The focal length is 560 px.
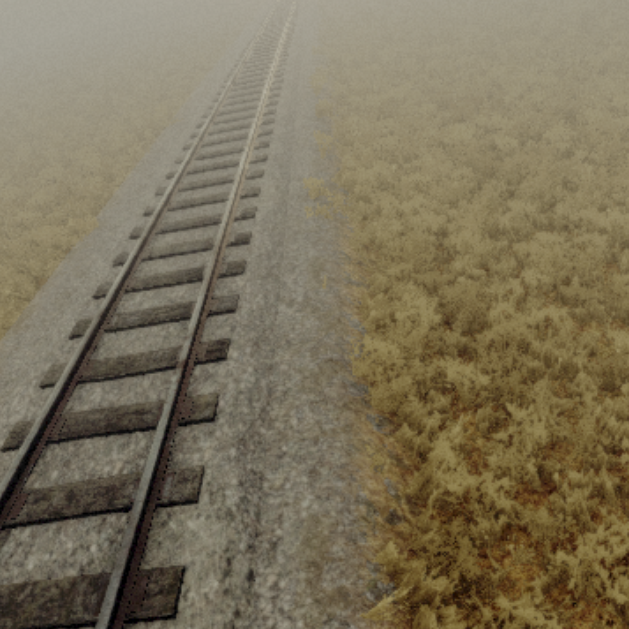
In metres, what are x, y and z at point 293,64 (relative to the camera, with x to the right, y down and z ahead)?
(-0.86, -10.36, 23.27)

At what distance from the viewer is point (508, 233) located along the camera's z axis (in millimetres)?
9534

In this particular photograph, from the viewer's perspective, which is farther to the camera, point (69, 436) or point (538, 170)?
point (538, 170)

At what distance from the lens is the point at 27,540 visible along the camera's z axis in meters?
5.37

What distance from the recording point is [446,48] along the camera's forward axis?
68.8ft

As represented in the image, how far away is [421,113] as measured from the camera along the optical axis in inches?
607

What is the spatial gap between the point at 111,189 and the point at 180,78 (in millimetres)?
14514

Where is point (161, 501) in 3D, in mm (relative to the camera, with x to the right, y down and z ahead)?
(-1454, 1771, 5386)

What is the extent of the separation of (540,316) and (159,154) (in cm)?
1255

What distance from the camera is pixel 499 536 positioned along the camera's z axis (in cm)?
520

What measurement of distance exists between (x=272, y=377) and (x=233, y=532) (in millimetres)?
2205

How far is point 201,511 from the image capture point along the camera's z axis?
5264mm

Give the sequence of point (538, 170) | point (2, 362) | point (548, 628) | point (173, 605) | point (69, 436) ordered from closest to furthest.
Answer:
point (548, 628), point (173, 605), point (69, 436), point (2, 362), point (538, 170)

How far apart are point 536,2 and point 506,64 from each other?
13.6m

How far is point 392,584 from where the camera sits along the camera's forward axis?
4716mm

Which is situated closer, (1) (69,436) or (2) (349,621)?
(2) (349,621)

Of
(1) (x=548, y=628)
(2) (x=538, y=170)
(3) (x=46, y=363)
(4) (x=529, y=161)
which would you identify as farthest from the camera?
(4) (x=529, y=161)

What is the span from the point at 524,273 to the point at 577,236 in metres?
2.03

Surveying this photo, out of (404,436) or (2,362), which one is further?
(2,362)

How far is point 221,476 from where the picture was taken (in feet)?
18.3

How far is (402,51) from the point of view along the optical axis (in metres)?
23.1

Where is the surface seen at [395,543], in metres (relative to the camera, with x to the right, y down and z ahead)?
(0.73, 2.06, 5.07)

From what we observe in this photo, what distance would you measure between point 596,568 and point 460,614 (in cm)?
116
